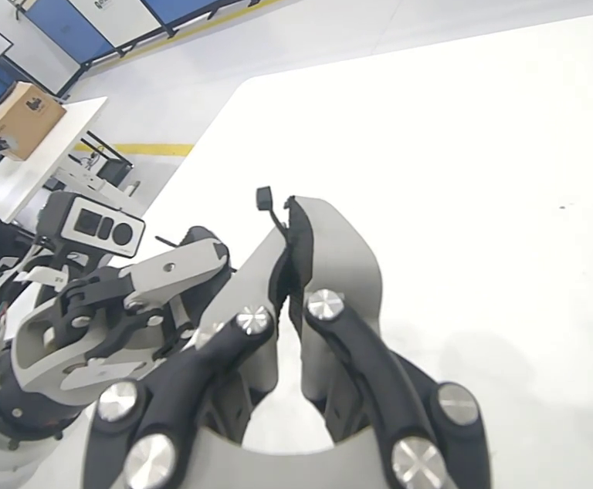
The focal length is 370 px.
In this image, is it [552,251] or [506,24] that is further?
[506,24]

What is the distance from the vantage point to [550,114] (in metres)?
0.297

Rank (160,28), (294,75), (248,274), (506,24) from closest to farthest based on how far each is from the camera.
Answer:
(248,274) → (294,75) → (506,24) → (160,28)

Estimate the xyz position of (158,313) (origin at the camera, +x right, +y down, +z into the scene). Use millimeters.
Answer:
(-70, 35, 182)

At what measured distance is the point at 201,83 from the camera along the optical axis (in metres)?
2.486

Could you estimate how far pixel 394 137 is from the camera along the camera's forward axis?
38.1 centimetres

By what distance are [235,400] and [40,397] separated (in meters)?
0.168

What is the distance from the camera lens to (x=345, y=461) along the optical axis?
0.209 feet

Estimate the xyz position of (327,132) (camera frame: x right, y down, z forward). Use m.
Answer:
(0.044, -0.147, 0.448)

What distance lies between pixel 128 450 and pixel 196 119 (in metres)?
2.404

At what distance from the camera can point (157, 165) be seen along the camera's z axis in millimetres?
2152

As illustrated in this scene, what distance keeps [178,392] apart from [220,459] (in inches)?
0.60

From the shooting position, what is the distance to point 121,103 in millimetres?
3239

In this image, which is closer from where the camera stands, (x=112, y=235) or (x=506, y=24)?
(x=112, y=235)

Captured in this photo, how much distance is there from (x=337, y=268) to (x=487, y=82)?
0.358 metres

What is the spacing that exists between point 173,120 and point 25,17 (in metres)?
3.711

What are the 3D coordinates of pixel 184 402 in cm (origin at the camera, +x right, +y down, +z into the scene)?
(-2.2, 3.1, 7.0)

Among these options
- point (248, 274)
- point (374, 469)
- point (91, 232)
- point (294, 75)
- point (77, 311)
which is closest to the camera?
point (374, 469)

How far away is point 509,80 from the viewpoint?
0.336 m

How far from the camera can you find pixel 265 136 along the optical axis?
0.523 m

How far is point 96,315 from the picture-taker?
173 millimetres

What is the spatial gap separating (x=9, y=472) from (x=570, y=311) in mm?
355

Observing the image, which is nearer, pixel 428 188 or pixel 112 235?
pixel 112 235
